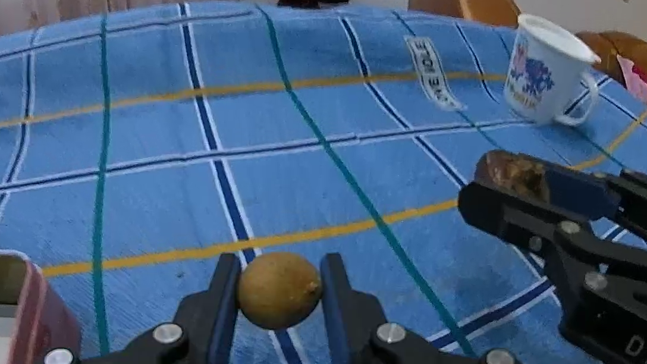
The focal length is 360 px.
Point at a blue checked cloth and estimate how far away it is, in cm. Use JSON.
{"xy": [116, 148], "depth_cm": 24.0}
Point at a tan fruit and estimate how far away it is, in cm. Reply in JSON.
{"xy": [278, 288], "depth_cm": 10.1}
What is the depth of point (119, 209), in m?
0.197
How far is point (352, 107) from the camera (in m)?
0.298
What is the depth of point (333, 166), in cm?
23.9
